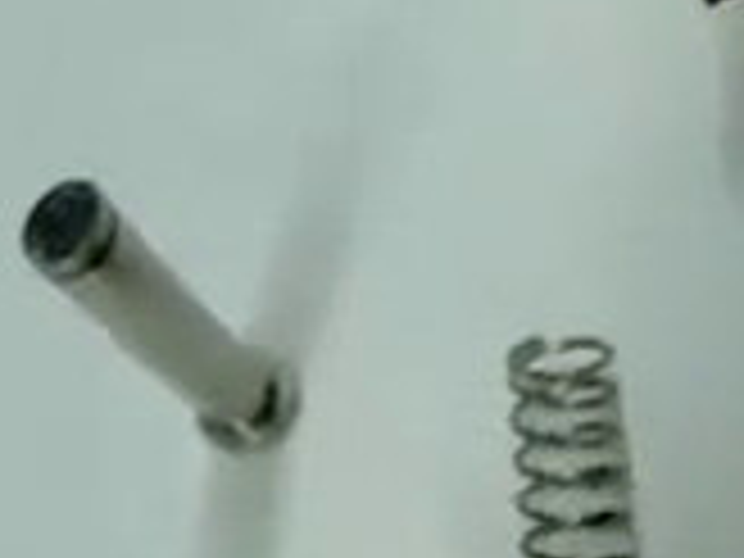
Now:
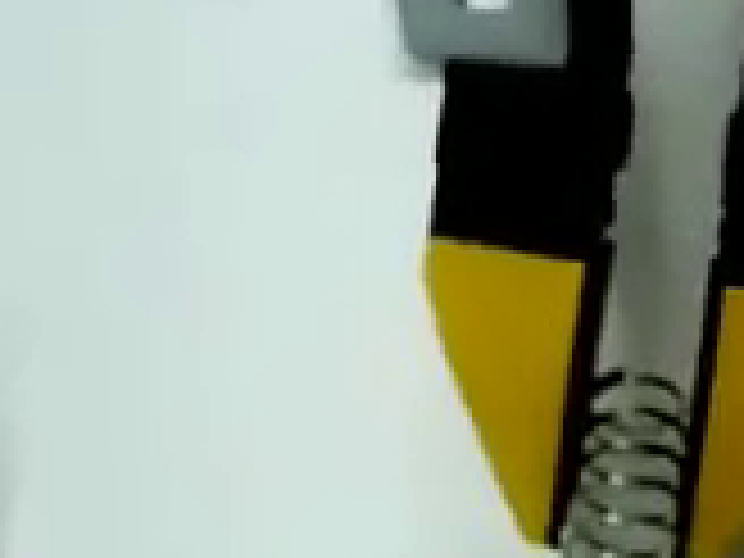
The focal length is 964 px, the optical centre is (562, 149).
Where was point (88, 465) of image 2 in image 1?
[444, 268]
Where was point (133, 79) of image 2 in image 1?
out of view
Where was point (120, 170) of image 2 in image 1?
out of view
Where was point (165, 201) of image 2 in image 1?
out of view
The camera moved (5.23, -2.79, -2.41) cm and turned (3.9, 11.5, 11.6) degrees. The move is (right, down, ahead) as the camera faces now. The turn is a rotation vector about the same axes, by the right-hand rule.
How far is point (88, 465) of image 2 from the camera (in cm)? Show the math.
Match in image 1: (444, 268)
Lens distortion: too large to triangulate
Estimated depth ~ 17.2 cm
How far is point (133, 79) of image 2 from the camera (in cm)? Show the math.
Match in image 1: out of view, so can't triangulate
Estimated depth ~ 23.6 cm
